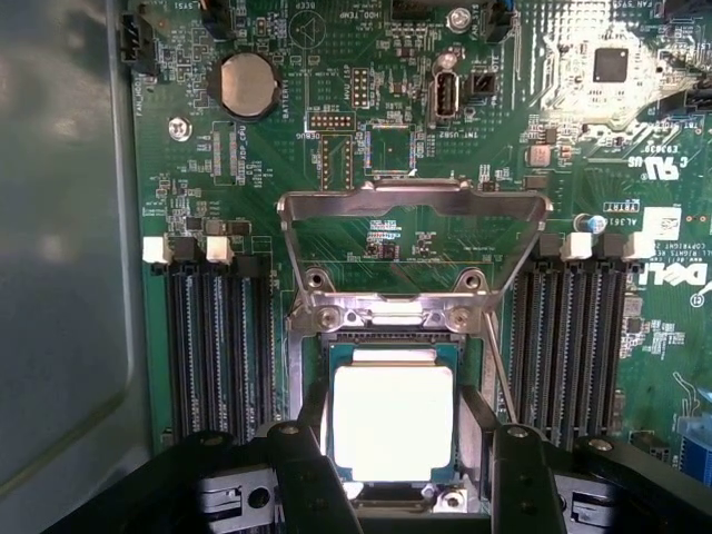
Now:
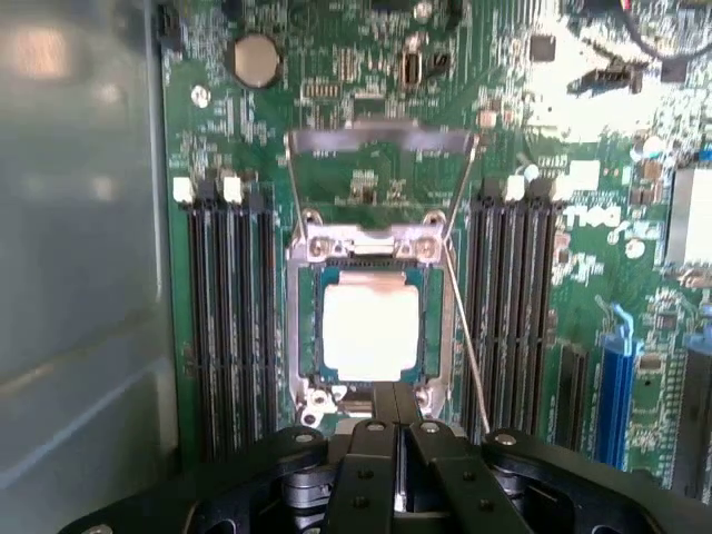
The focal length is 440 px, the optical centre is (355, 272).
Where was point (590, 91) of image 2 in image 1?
[670, 118]
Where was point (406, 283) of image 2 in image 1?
[437, 361]
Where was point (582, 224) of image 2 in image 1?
[658, 282]
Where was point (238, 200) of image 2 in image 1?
[226, 262]
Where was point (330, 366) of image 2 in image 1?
[343, 465]
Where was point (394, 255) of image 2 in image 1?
[421, 325]
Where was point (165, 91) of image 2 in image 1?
[136, 123]
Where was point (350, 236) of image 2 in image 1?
[367, 304]
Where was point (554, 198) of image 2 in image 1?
[628, 257]
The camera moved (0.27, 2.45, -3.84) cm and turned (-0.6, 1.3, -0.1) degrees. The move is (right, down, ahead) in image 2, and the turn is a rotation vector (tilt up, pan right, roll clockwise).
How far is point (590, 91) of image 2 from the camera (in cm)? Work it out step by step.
Same point in image 1: (670, 118)
Lens distortion: small
Without the rotation = (670, 118) rotated by (0.6, -1.3, 0.1) degrees = (657, 116)
Shift in x = 657 − 590 = 67 px
Pixels from centre = 657 − 355 = 302 px
Depth = (focal length × move right − pixels from centre × move ahead) / shift = (440 × 0.27 − 302 × (-3.84)) / 67 = (118.8 − (-1159.68)) / 67 = 1278.48 / 67 = 19.1 cm
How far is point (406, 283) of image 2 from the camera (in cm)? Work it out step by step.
Same point in image 1: (437, 361)
Lens distortion: small
Without the rotation = (437, 361) rotated by (0.6, -1.3, 0.1) degrees = (426, 356)
Shift in y = 356 − 283 = 73 px
Pixels from centre = 356 − 272 = 84 px
Depth = (focal length × move down − pixels from centre × move ahead) / shift = (440 × 2.45 − 84 × (-3.84)) / 73 = (1078 − (-322.56)) / 73 = 1400.56 / 73 = 19.2 cm
